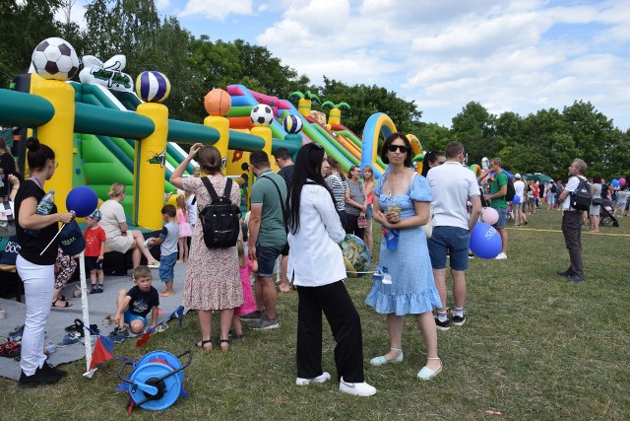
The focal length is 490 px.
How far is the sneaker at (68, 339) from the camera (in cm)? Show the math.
Opposite edges: (58, 343), (80, 340)
Physical size across the view: about 18.5 cm
Size in pixels = sqrt((80 - 58)^2 + (343 - 340)^2) = 22 px
Depth = focal length * physical size / size in pixels = 490 * 18.5 / 22 = 412.0 cm
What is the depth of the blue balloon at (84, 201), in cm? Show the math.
Opposite edges: (65, 201), (98, 201)
Physical size across the view: about 21.7 cm
Size in pixels = 98 - 65 = 33 px
Depth = focal length * physical size / size in pixels = 490 * 21.7 / 33 = 322.2 cm
